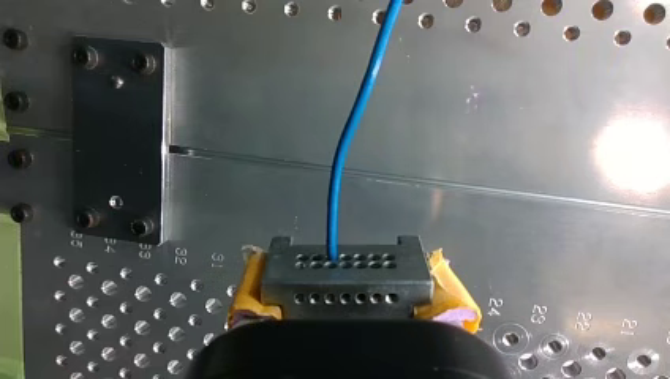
Query: From the small grey holed block @ (348, 277), how far is the black screwed plate @ (119, 133)? Give it in cm. Answer in a sentence.
Result: My estimate is 16.9 centimetres.
Query: I'd like the real length of the black screwed plate, please. Give it in cm. Tell me briefly.
Result: Around 9.9 centimetres, longest side.
Query: Pick the farther one: the black screwed plate or the small grey holed block. Tell me briefly.
Result: The black screwed plate, by depth.
